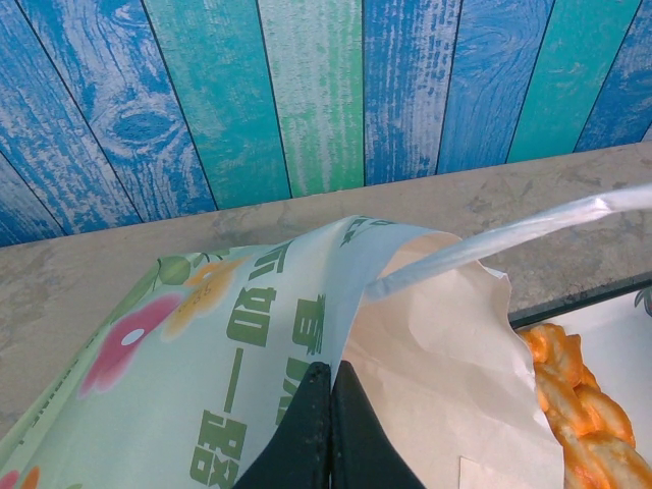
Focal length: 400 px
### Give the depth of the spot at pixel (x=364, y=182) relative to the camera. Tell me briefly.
51.0 centimetres from the camera.

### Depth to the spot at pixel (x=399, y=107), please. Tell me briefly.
About 44.2 centimetres from the camera.

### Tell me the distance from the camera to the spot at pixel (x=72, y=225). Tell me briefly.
It's roughly 48.6 centimetres from the lens.

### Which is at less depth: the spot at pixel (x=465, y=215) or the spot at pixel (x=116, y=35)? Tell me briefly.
The spot at pixel (x=116, y=35) is nearer.

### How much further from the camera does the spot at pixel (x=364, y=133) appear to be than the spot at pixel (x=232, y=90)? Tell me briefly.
The gap is 6.0 centimetres.

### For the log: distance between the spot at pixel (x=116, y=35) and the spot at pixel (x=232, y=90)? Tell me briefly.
Around 10.9 centimetres, point to point.

